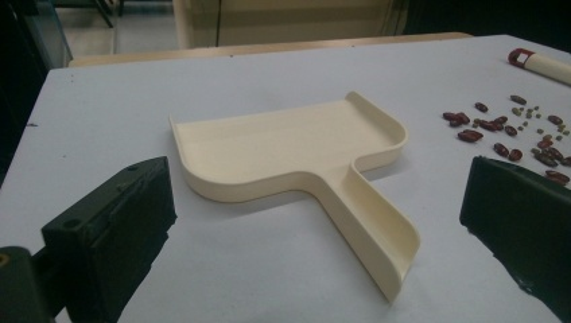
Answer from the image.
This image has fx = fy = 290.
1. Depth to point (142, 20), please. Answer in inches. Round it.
I'd estimate 118 in.
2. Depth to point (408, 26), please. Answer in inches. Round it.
I'd estimate 59 in.
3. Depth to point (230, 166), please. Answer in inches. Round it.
I'd estimate 8 in.
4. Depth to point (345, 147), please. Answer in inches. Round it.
I'd estimate 9 in.
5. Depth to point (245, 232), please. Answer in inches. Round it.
I'd estimate 7 in.
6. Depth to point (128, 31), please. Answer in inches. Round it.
I'd estimate 107 in.
